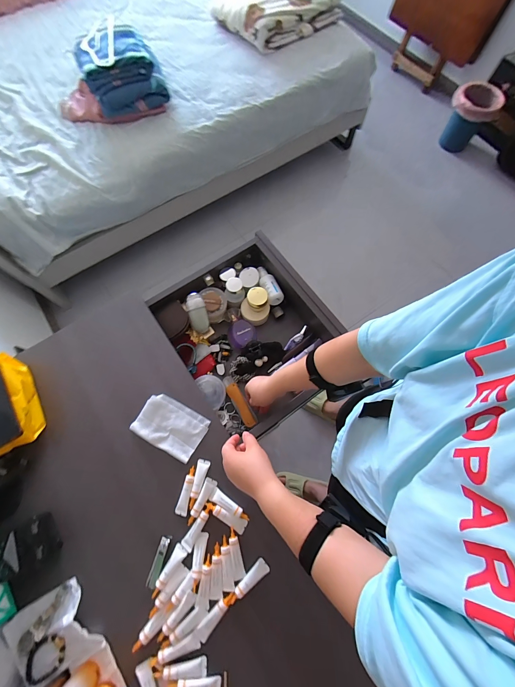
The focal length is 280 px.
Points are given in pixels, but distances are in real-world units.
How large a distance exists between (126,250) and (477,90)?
236.4cm

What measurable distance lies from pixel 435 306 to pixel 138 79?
1.466m

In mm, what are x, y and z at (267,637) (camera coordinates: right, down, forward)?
(18, 501, 481)

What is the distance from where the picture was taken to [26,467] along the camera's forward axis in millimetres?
550

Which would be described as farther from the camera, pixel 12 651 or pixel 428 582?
pixel 12 651

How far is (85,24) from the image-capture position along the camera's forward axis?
1.608 metres

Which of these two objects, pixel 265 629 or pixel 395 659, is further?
pixel 265 629

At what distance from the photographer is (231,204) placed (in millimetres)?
1656

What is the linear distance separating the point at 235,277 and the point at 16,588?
0.727 metres

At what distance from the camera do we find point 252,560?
0.503 meters

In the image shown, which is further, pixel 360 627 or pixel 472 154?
pixel 472 154

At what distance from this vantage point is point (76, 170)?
1167mm

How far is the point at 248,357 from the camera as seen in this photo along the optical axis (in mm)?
702

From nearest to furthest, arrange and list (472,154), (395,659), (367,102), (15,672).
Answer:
(395,659) < (15,672) < (367,102) < (472,154)

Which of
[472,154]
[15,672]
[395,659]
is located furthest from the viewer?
[472,154]

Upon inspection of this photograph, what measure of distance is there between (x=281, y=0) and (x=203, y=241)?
1255 mm

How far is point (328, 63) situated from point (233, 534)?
2011 mm

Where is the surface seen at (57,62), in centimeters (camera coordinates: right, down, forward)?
(-105.2, -147.6, 147.9)

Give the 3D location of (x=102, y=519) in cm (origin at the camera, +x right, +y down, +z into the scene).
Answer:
(-29.4, 33.2, 53.4)

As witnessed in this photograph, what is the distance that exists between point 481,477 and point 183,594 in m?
0.512

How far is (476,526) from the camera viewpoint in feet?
0.700

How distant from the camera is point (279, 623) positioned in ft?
1.595

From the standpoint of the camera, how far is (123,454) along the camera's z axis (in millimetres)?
560
